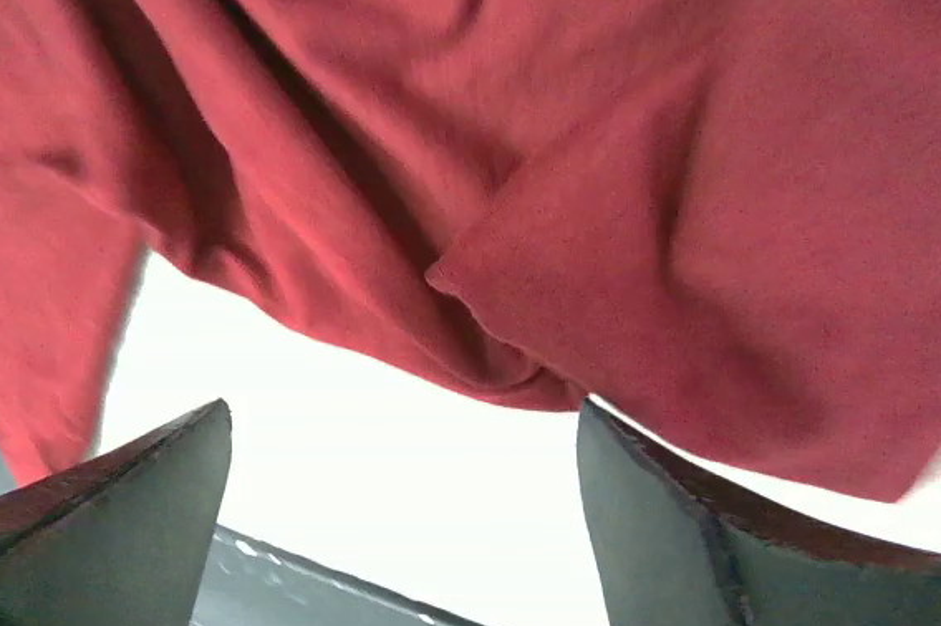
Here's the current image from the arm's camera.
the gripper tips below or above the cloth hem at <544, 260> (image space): below
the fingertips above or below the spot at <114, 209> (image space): below
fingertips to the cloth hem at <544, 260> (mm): 50
